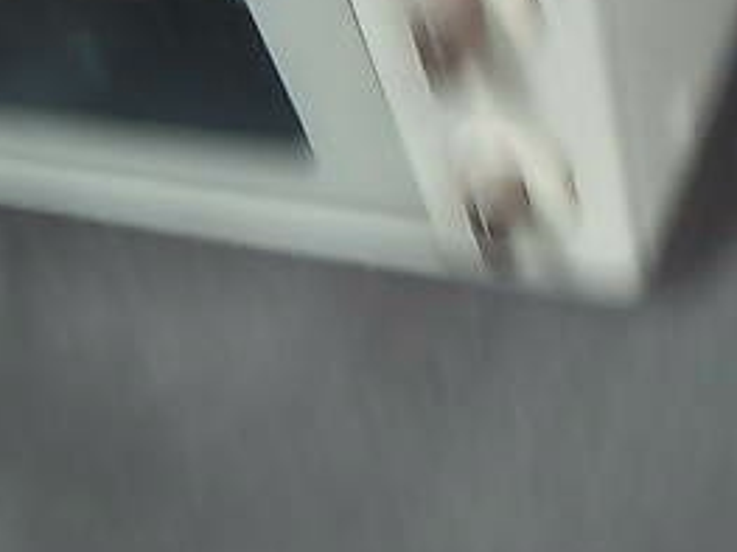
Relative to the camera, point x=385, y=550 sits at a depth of 0.40 metres.
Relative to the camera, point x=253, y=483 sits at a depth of 0.42 metres.
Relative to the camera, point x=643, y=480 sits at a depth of 0.39 metres.
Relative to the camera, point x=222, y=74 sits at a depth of 0.38 metres.
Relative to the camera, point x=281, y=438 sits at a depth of 0.43 metres.
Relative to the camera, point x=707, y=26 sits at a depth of 0.40 metres.
